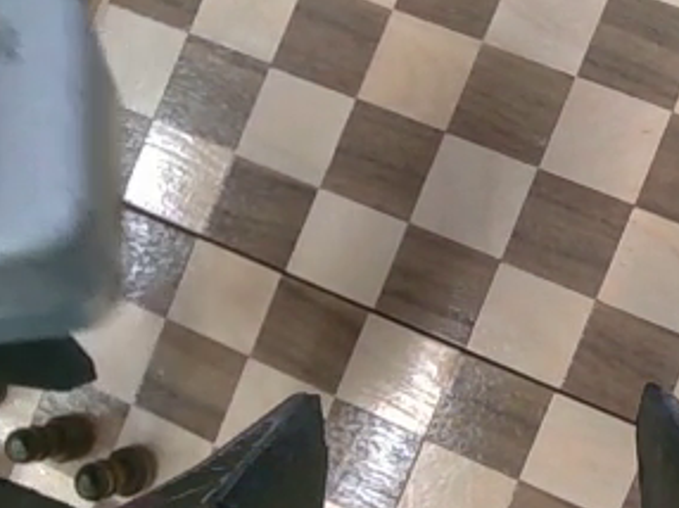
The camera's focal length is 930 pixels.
Operator: pixel 509,326 or pixel 110,39 nearer to camera
Robot: Going with pixel 509,326.
Operator: depth of pixel 354,77
Answer in cm.
Robot: 29.4 cm.
Operator: Compute the depth of pixel 65,153 in camera coordinates. Answer in cm.
Robot: Its depth is about 11.5 cm.
Operator: In this picture, how far from the camera is pixel 283,286? Answer in cm.
Robot: Approximately 29.6 cm.
Operator: I need to know which is nearer the camera, pixel 665,193 or pixel 58,48.
Robot: Pretty sure it's pixel 58,48.
